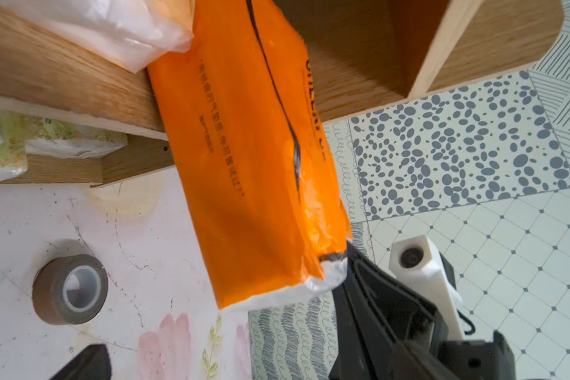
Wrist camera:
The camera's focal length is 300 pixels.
Cropping steadily from the right border, which object starts losing pixels first: the orange tissue pack located at column 245, row 152 or the grey tape roll located at column 69, row 289?
(a) the grey tape roll
(b) the orange tissue pack
Answer: (b) the orange tissue pack
To stretch a string straight from the camera to one object, which needs the longer string, the grey tape roll located at column 69, row 289 or the orange tissue pack located at column 245, row 152?
(a) the orange tissue pack
(b) the grey tape roll
Answer: (b) the grey tape roll
Suppose the image is rotated so its right edge becomes the top edge. Would the grey tape roll located at column 69, row 289 be below or above the orange tissue pack located at column 245, row 152?
(a) above
(b) below
Answer: (b) below
Once the picture is rotated 180 degrees, which would have the smaller top-origin y pixel value, the grey tape roll located at column 69, row 289 or the orange tissue pack located at column 245, row 152?
(a) the orange tissue pack
(b) the grey tape roll
Answer: (b) the grey tape roll
If an editor dragged the two together until they overlapped, respecting occlusion by depth, which of the orange tissue pack located at column 245, row 152 or the grey tape roll located at column 69, row 289 would get covered?
(a) the orange tissue pack
(b) the grey tape roll
Answer: (b) the grey tape roll
